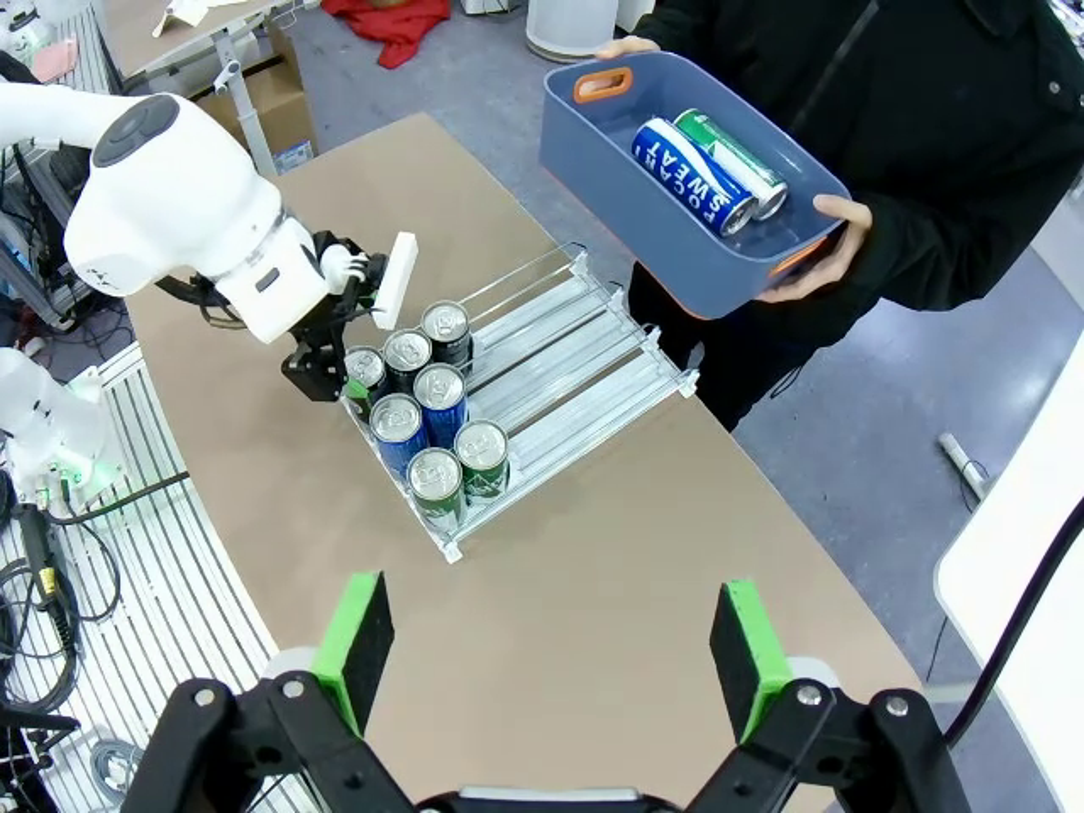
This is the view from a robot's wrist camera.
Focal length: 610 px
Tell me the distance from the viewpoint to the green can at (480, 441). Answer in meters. 0.577 m
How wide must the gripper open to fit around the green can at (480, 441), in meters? 0.043 m
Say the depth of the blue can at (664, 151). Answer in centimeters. 54.0 cm
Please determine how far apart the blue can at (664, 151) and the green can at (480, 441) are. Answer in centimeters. 33.2 cm
